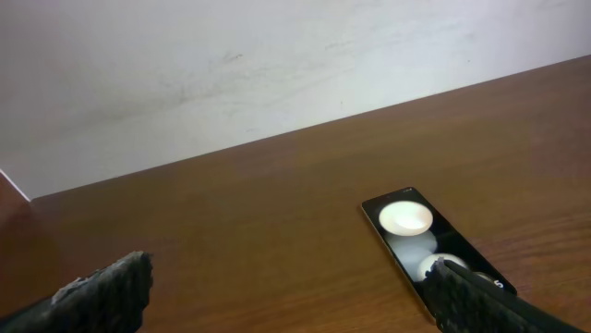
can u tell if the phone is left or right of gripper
Right.
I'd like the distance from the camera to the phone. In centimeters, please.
30cm.
